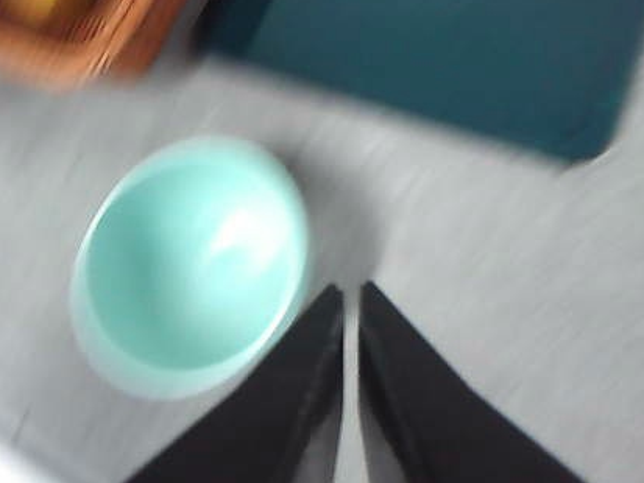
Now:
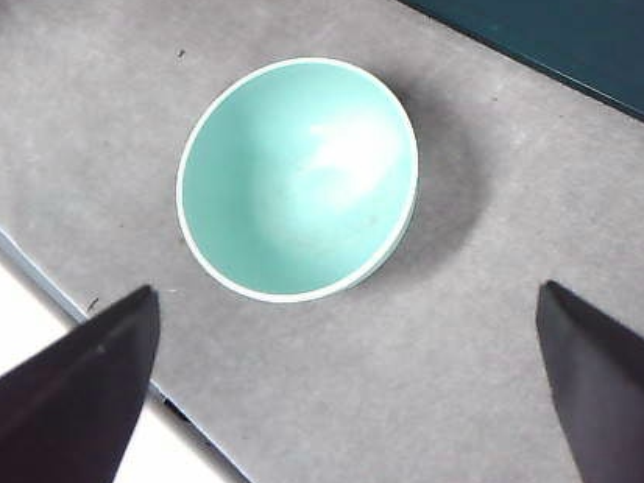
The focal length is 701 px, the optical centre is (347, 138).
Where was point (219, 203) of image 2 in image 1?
[120, 303]
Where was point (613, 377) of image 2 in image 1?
on the gripper
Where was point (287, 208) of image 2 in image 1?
[195, 294]
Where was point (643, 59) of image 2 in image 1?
[495, 94]
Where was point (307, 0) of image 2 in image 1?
[189, 93]
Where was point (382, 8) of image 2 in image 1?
[259, 88]
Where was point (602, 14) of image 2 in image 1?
[453, 60]
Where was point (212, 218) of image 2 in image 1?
[115, 319]
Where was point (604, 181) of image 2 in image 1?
[481, 211]
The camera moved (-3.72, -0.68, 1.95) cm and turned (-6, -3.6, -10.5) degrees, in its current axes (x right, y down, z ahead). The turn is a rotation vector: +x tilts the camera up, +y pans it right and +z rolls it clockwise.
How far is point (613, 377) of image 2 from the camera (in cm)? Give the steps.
In image 1: it moves with the camera, so can't triangulate
Depth by eye ≈ 9.3 cm
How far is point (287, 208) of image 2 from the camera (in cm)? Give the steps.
In image 1: (195, 294)
Lens distortion: small
Corrected for the turn = (195, 294) rotated by (6, 3.6, 10.5) degrees = (224, 192)
Disparity in x = 224 - 287 = -63 px
Pixels from centre = 224 - 347 = -123 px
Depth = (focal length · move right - pixels from centre · move ahead) / disparity = (701 · (-3.72) - (-123) · 1.95) / (-63) = (-2607.72 - (-239.85)) / (-63) = -2367.87 / (-63) = 37.6 cm
